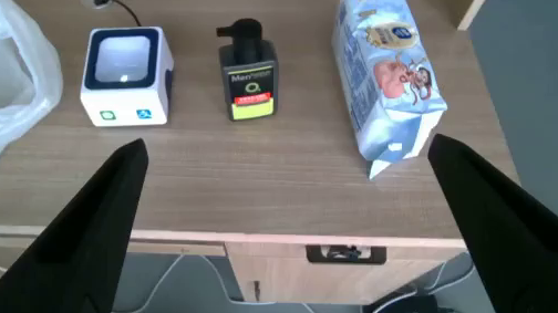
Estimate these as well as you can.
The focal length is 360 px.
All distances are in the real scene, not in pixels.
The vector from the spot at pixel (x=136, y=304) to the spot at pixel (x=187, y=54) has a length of eighty centimetres.
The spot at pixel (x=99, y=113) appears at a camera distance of forty-four centimetres.
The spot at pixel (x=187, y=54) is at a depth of fifty-four centimetres.
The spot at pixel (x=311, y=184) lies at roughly forty-four centimetres from the camera.
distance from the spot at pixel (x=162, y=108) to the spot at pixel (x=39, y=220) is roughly nineteen centimetres
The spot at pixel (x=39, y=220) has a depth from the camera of forty centimetres.
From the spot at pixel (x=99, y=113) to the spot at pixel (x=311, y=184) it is twenty-eight centimetres.
